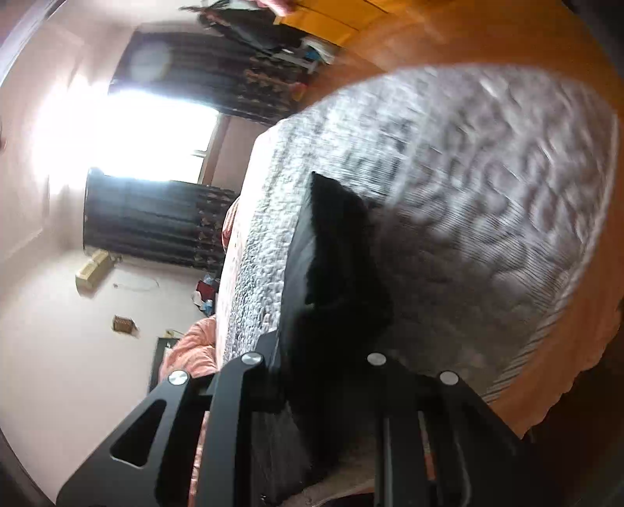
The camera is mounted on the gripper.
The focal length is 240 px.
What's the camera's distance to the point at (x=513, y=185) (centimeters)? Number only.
9
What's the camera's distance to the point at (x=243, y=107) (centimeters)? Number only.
258
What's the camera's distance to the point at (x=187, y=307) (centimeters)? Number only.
269
